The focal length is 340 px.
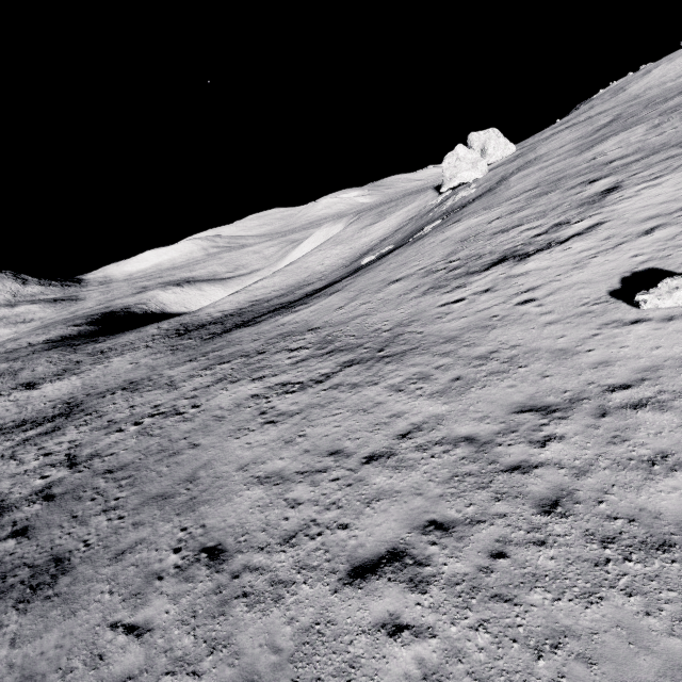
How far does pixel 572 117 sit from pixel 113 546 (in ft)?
356

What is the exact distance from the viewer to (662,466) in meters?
6.40

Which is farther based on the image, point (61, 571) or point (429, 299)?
point (429, 299)

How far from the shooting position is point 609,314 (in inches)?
423

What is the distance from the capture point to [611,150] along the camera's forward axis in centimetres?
2584

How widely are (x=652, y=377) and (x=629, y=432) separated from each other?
193 centimetres

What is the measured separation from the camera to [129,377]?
3281cm

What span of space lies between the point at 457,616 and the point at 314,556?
3.25 m

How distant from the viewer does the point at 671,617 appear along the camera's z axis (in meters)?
4.66

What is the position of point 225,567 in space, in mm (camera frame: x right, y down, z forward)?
(-2834, 5551, 8359)

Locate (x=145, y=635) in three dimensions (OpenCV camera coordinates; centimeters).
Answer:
(-429, 647, 748)

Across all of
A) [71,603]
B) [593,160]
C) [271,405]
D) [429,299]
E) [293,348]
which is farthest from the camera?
[593,160]

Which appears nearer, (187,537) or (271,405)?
(187,537)

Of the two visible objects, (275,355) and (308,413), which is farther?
(275,355)

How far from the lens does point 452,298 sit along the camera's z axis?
16.9 metres

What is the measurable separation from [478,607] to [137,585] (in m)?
8.42

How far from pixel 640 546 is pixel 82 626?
475 inches

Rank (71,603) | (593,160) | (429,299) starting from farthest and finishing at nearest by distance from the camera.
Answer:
(593,160), (429,299), (71,603)

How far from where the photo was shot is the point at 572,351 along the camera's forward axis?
33.2 ft

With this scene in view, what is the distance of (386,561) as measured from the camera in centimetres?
694

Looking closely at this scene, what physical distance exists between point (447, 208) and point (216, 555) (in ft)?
147

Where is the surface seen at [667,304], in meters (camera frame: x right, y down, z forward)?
(9.34, -1.05, 9.75)

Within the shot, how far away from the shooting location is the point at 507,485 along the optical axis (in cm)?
734
